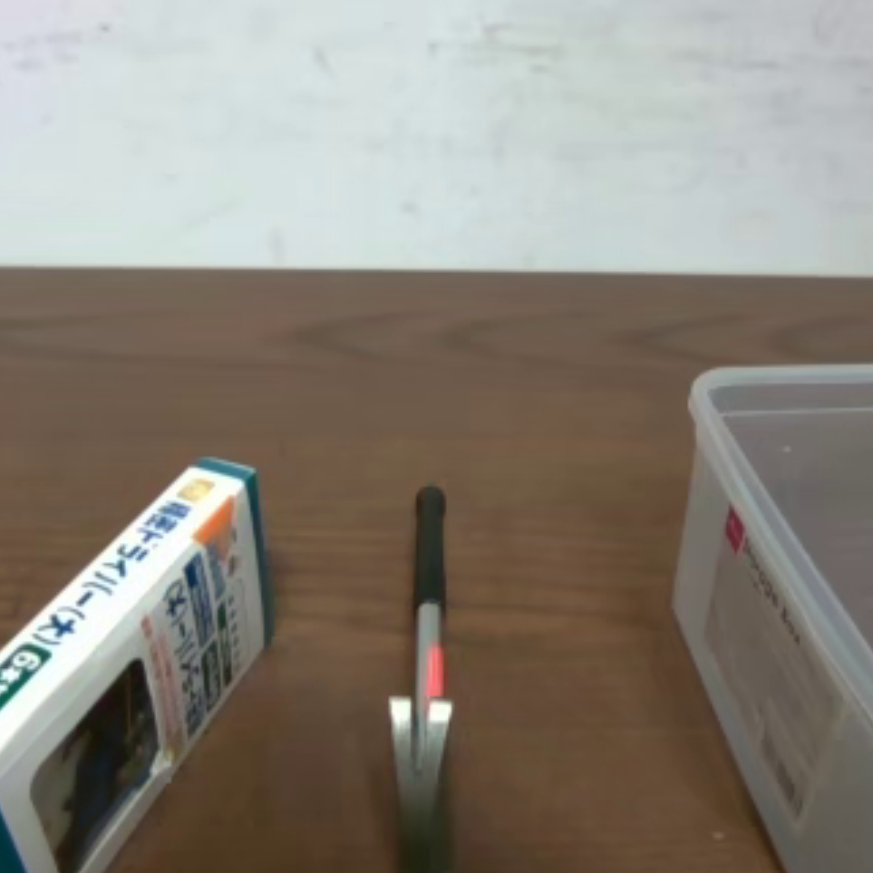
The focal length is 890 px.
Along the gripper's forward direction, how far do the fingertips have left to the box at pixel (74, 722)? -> 10.0 cm
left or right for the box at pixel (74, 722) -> Left
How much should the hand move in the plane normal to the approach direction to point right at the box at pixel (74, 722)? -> Left by 9.9 cm / down by 7.5 cm
